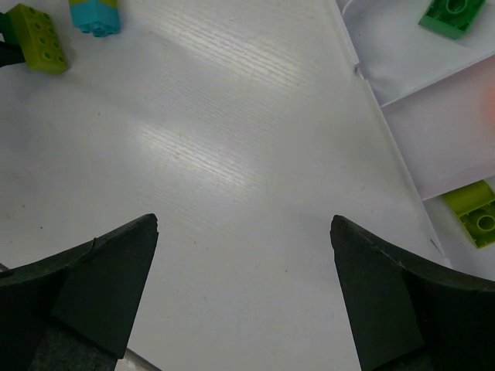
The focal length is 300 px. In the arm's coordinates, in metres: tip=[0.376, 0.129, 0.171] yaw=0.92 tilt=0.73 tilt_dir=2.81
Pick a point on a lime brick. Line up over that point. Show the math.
Lime brick: at (476, 212)
Going straight down, the gripper lands at: (293, 174)
Offset right in the image ≈ 0.148 m
Offset up in the image ≈ -0.022 m
Image right, in the arm's axes = (cos(yaw), sin(yaw)) = (cos(0.92), sin(0.92)) = (0.606, 0.796)
Image up, in the arm's axes = (-sin(yaw), cos(yaw)) = (-0.796, 0.606)
Move = offset right × image right + offset up × image up = 0.148 × (0.606, 0.796) + (-0.022) × (-0.796, 0.606) = (0.107, 0.104) m
Target = tip + move = (0.376, 0.129) + (0.107, 0.104) = (0.483, 0.233) m
Distance to move = √(0.107² + 0.104²) = 0.149 m
Already lined up (within 0.02 m)? 0.149 ≥ 0.02, so no
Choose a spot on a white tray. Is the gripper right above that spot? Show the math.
White tray: at (387, 100)
Going straight down, the gripper lands at: (293, 174)
Offset right in the image ≈ 0.079 m
Offset up in the image ≈ 0.066 m
Image right, in the arm's axes = (cos(yaw), sin(yaw)) = (cos(0.92), sin(0.92)) = (0.606, 0.796)
Image up, in the arm's axes = (-sin(yaw), cos(yaw)) = (-0.796, 0.606)
Move = offset right × image right + offset up × image up = 0.079 × (0.606, 0.796) + 0.066 × (-0.796, 0.606) = (-0.005, 0.103) m
Target = tip + move = (0.376, 0.129) + (-0.005, 0.103) = (0.371, 0.232) m
Distance to move = √((-0.005)² + 0.103²) = 0.103 m
Lined up (within 0.02 m)? 0.103 ≥ 0.02, so no
